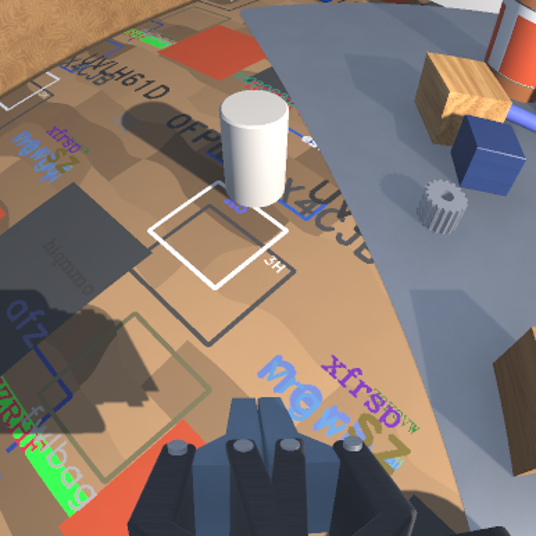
Can you tell me how I should move the hand, sideways, vertically and forward or back, to get to the cylinder near (254,146)?
1 centimeter right, then 9 centimeters up, then 9 centimeters forward
Can you tell me how I should move the hand, sideways, vertically and forward or back, to get to the bottle near (526,45)?
22 centimeters right, then 20 centimeters up, then 17 centimeters forward
Can you tell me how I should move the hand, sideways, vertically and forward or back, to get to the block near (486,156)?
14 centimeters right, then 10 centimeters up, then 11 centimeters forward
Can you tell me how I should move the hand, sideways, vertically and forward or back, to get to the gear near (442,206)?
10 centimeters right, then 7 centimeters up, then 10 centimeters forward
Can you tell me how I should move the hand, sideways, vertically and forward or back, to get to the block near (457,95)?
13 centimeters right, then 14 centimeters up, then 13 centimeters forward
Can you tell me how I should move the hand, sideways, vertically and forward or back, to get to the spot at pixel (49,282)?
10 centimeters left, then 3 centimeters up, then 10 centimeters forward
Lateral offset direction of the spot at pixel (174,264) relative to the TCP: left or right?
left
